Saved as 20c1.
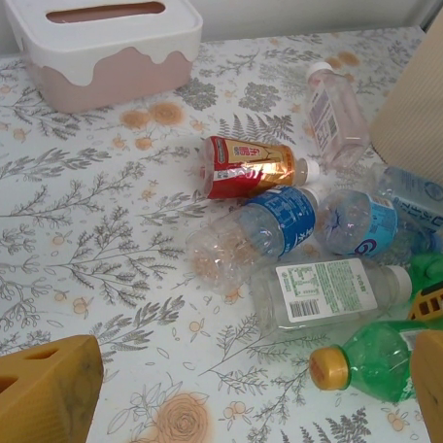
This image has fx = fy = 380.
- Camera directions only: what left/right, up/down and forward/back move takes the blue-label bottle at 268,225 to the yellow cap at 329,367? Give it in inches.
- Right: 1.7 in; down: 4.1 in; back: 2.6 in
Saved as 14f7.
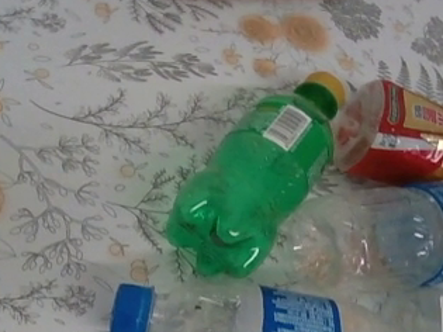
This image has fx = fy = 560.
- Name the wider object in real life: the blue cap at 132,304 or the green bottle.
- The green bottle
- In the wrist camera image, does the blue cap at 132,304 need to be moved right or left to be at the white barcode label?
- Right
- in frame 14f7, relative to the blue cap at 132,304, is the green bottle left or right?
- Right
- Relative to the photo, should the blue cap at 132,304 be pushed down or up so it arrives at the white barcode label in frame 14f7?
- Up
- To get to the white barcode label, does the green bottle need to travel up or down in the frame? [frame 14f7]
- Up
